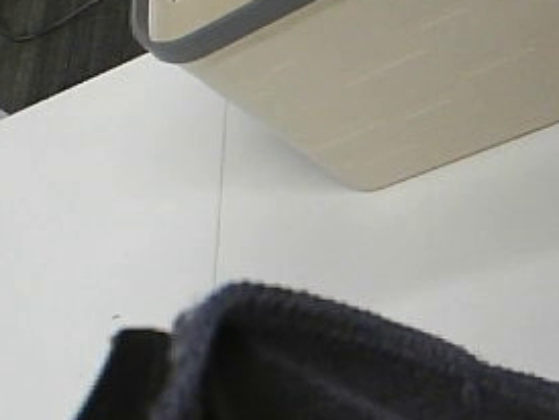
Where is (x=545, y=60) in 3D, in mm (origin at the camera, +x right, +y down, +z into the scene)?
(150, -86, 586)

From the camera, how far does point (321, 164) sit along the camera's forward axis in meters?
0.670

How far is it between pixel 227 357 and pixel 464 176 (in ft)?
1.871

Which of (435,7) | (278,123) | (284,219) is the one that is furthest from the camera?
(284,219)

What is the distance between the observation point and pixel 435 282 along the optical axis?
64.2cm

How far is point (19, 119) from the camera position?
1008mm

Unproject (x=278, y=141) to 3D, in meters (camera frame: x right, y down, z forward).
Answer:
(-0.001, -0.053, 0.775)

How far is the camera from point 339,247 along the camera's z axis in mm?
697

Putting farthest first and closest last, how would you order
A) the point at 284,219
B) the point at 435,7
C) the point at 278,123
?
the point at 284,219, the point at 278,123, the point at 435,7

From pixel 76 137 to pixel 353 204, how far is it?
0.339m

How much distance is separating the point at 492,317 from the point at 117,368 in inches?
20.67

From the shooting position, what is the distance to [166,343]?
0.367ft

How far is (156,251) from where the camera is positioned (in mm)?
800

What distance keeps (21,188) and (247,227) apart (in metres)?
0.298

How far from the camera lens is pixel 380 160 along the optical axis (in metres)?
0.667

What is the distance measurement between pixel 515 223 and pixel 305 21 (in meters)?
0.187

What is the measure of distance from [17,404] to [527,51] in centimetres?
48.8

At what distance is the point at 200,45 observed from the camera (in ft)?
1.826

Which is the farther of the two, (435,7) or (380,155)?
(380,155)

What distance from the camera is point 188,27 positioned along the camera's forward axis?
2.101ft

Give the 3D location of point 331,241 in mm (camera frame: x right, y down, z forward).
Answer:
(35, 21, 702)

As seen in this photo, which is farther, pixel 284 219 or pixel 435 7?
pixel 284 219
